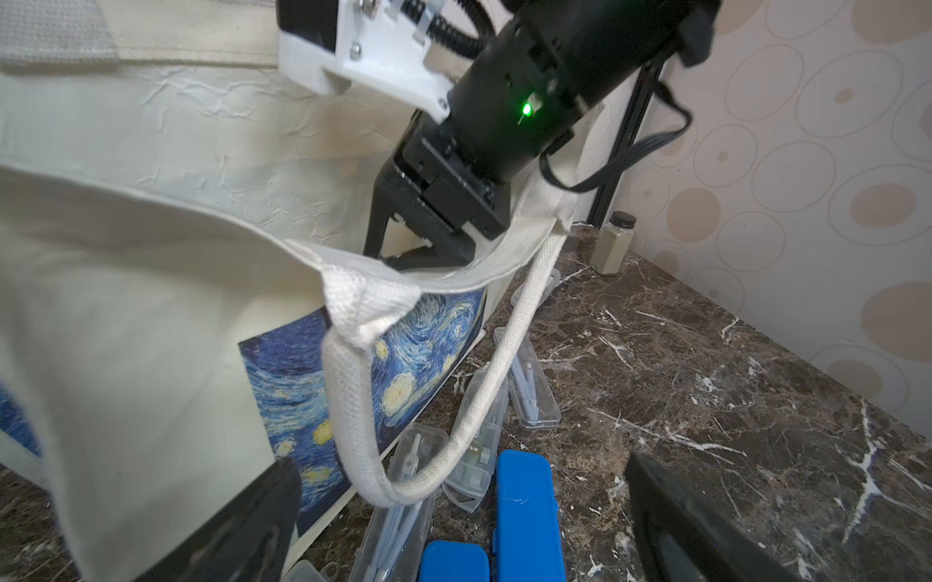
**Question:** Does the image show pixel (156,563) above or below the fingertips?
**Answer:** below

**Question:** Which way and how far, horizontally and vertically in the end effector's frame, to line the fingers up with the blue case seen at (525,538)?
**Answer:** right 50 mm and down 190 mm

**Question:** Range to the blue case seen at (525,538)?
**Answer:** 256 mm

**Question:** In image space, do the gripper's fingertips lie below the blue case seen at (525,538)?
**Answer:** no

